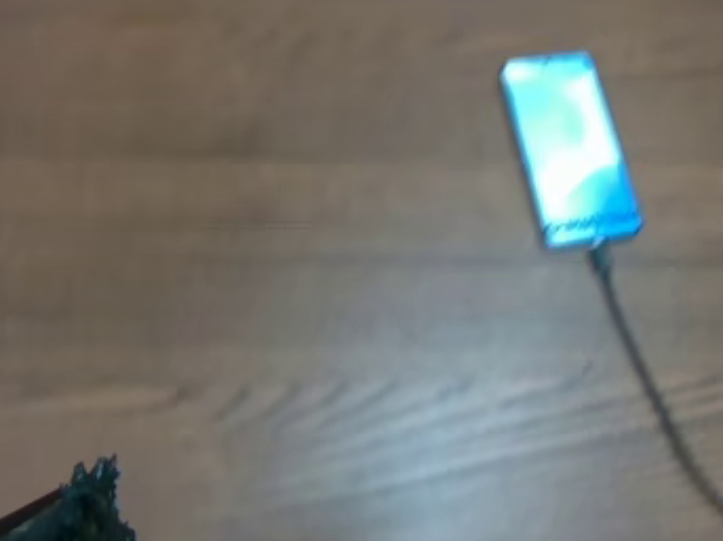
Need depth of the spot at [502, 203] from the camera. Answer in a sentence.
It's about 49.6 cm away.

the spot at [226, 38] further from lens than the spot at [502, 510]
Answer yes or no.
Yes.

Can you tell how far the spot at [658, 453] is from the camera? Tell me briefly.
Roughly 43.4 cm.

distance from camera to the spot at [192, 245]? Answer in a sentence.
It's roughly 48.8 cm from the lens.

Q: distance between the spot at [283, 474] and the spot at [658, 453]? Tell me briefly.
Estimated: 24.5 cm.

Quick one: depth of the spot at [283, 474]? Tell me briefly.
About 43.6 cm.

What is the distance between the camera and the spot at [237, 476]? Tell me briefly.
43.6 cm or so.

